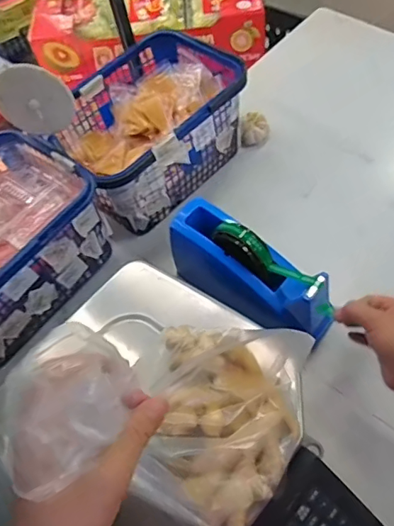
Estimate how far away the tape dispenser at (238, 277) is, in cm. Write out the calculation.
Edge pixels: (169, 224), (332, 323)
True span ≈ 23.2 cm
Span in the image = sqrt((332 - 169)^2 + (323 - 224)^2) = 191 px
Focal length ≈ 480 px
Depth = focal length * true span / span in the image = 480 * 23.2 / 191 = 58.3 cm
